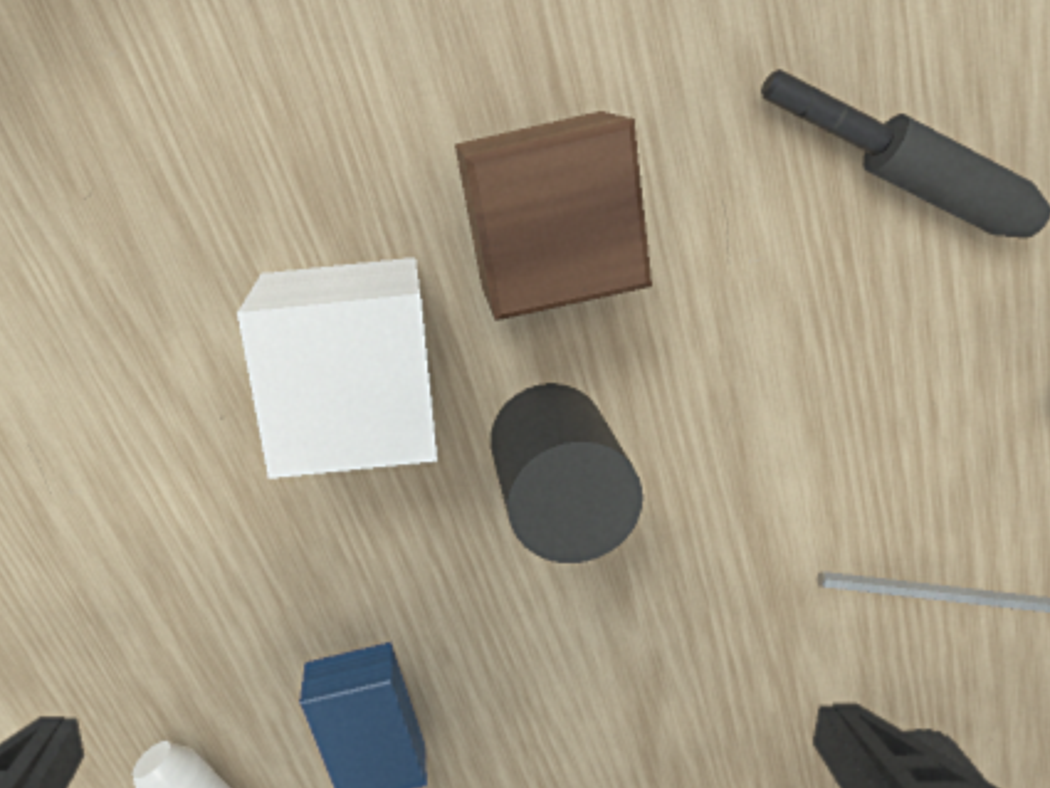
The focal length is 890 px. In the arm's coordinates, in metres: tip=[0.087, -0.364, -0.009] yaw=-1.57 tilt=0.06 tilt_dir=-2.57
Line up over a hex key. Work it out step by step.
Hex key: at (1014, 599)
Spot straight below the gripper: (425, 456)
Gap right in the image ~ 0.163 m
Gap up in the image ~ -0.062 m
Image right, in the arm's axes = (cos(yaw), sin(yaw)) = (cos(-1.57), sin(-1.57)) = (0.001, -1.000)
Image up, in the arm's axes = (-sin(yaw), cos(yaw)) = (1.000, 0.001)
Move = gap right * image right + gap up * image up = 0.163 * (0.001, -1.000) + (-0.062) * (1.000, 0.001) = (-0.062, -0.163) m
Target = tip + move = (0.087, -0.364) + (-0.062, -0.163) = (0.025, -0.527) m
Distance to move = sqrt((-0.062)**2 + (-0.163)**2) = 0.174 m
Lined up already (within 0.02 m)? 0.174 >= 0.02, so no
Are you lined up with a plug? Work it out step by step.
Plug: at (920, 161)
Spot straight below the gripper: (425, 456)
Gap right in the image ~ 0.106 m
Gap up in the image ~ 0.055 m
Image right, in the arm's axes = (cos(yaw), sin(yaw)) = (cos(-1.57), sin(-1.57)) = (0.001, -1.000)
Image up, in the arm's axes = (-sin(yaw), cos(yaw)) = (1.000, 0.001)
Move = gap right * image right + gap up * image up = 0.106 * (0.001, -1.000) + 0.055 * (1.000, 0.001) = (0.055, -0.106) m
Target = tip + move = (0.087, -0.364) + (0.055, -0.106) = (0.142, -0.470) m
Distance to move = sqrt(0.055**2 + (-0.106)**2) = 0.119 m
Lined up (within 0.02 m)? 0.119 >= 0.02, so no
